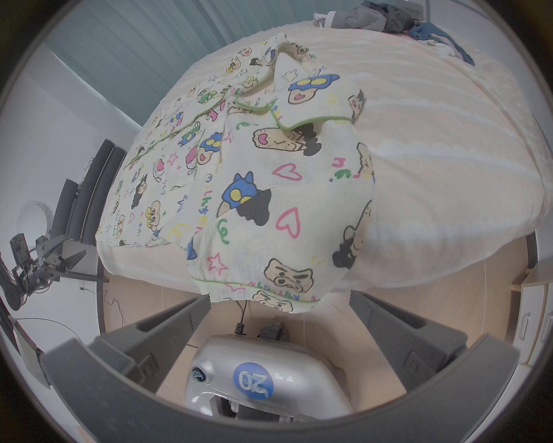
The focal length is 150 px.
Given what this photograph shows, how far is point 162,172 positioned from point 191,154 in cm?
7.2

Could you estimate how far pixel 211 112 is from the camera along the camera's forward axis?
0.20m

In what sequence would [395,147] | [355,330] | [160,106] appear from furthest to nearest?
[160,106] → [355,330] → [395,147]

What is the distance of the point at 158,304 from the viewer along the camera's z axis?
683 millimetres

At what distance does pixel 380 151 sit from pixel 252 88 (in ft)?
0.72

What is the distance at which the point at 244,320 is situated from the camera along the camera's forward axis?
1.708 feet

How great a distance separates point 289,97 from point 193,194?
0.15 m

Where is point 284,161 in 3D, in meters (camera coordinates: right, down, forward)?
(0.007, -0.055, 0.130)

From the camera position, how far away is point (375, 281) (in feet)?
0.35

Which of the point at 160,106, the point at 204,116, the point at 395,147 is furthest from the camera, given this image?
the point at 160,106

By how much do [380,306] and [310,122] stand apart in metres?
0.14

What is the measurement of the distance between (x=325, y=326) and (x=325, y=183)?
51.0cm

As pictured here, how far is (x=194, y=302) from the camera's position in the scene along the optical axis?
0.240ft

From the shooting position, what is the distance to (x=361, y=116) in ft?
0.41

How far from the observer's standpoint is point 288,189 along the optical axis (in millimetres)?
124

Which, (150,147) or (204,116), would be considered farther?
(150,147)

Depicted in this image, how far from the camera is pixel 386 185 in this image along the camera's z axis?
101 millimetres

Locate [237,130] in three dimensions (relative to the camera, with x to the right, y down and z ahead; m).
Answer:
(-0.040, -0.093, 0.135)

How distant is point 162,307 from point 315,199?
102.5 cm

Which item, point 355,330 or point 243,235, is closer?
point 243,235

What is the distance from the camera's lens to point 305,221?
0.12m

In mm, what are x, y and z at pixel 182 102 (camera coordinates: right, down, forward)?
(-288, -367, 332)

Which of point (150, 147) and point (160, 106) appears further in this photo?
point (160, 106)
